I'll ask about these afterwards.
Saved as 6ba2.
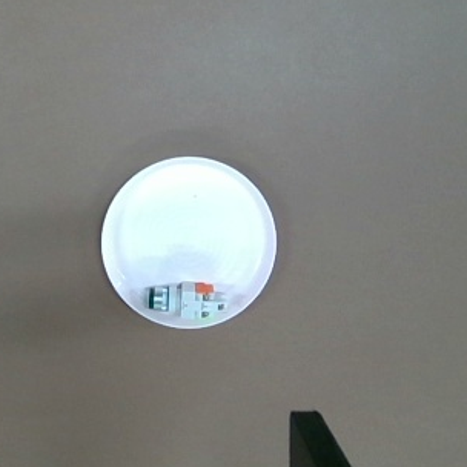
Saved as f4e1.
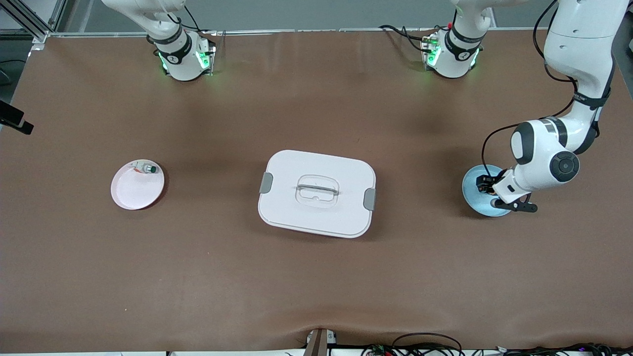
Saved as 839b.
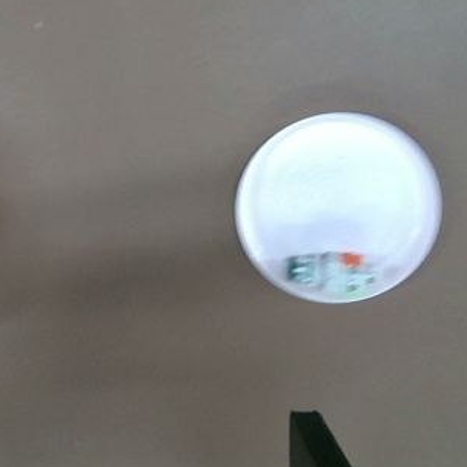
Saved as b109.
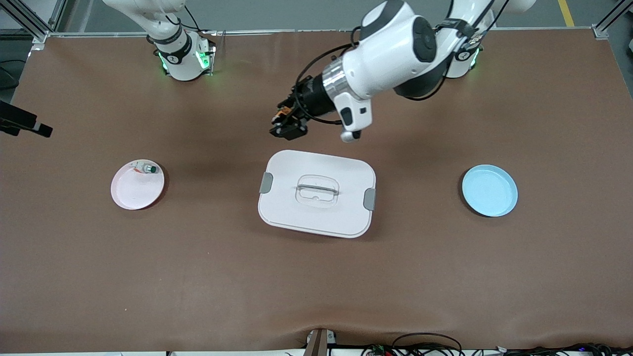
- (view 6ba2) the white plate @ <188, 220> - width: 18.7 cm
